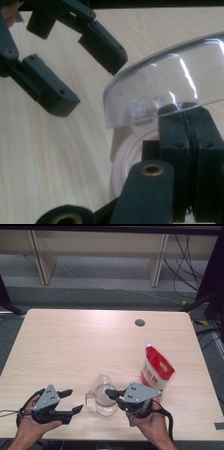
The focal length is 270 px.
Question: How far does the camera sit from the spot at [24, 163], in centimeters?
Answer: 24.6 cm

Question: Of the spot at [188, 174] and the spot at [168, 9], which lies nearer to the camera?
Answer: the spot at [188, 174]

Question: From the camera, how far is the spot at [113, 54], in centimeters?
Answer: 21.6 cm

Question: Report the depth value at the spot at [14, 33]. Give it in centimeters.
Answer: 39.5 cm

